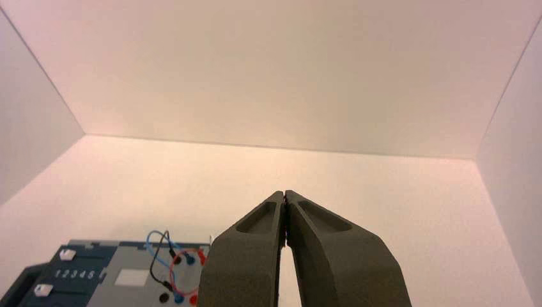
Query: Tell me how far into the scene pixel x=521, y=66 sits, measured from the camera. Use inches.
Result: Depth: 18.5 inches.
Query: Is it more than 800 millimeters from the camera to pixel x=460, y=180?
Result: No.
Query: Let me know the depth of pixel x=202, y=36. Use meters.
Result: The depth is 0.578 meters.
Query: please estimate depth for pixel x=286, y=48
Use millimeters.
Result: Its depth is about 556 millimeters.
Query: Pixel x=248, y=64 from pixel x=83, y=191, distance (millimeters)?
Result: About 532 millimeters, straight-line.
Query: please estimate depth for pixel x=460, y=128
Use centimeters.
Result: It's roughly 58.1 centimeters from the lens.
